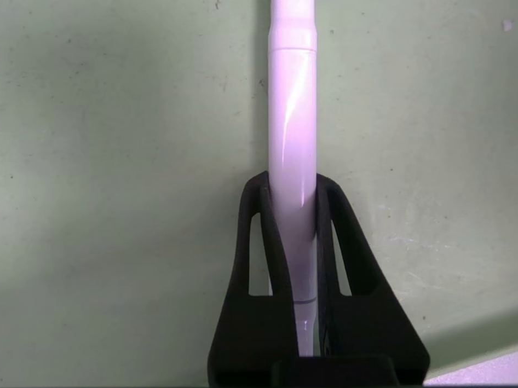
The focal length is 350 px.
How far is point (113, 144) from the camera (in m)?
0.129
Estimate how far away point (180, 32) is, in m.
0.126
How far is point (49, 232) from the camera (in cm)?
13.2
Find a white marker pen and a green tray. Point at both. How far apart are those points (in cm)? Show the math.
White marker pen: pixel (291, 109), depth ~ 11.0 cm
Green tray: pixel (79, 164), depth ~ 13.0 cm
Offset across the image ~ 7.8 cm
Depth offset = 13.0 - 11.0 = 2.0 cm
Straight-line distance = sqrt(offset across the image**2 + depth offset**2) = sqrt(7.8**2 + 2.0**2) = 8.1 cm
